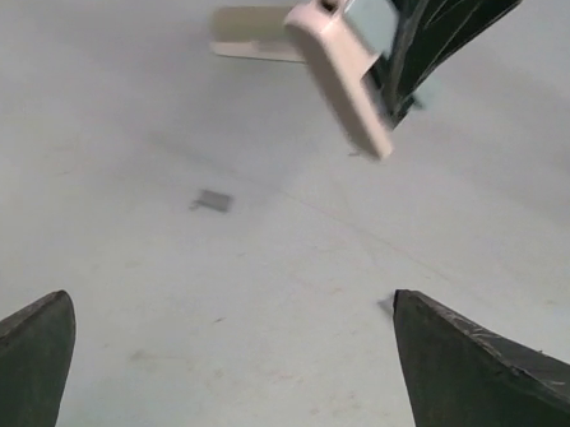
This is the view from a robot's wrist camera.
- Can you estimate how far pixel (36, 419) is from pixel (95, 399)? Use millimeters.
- About 226 millimeters apart.
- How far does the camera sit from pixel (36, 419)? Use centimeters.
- I'd say 11 centimeters.
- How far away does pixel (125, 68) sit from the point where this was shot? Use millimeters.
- 515 millimeters.
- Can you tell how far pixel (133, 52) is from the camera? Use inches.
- I'd estimate 21 inches.
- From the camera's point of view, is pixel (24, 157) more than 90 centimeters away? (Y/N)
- N
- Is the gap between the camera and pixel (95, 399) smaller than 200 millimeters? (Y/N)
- N
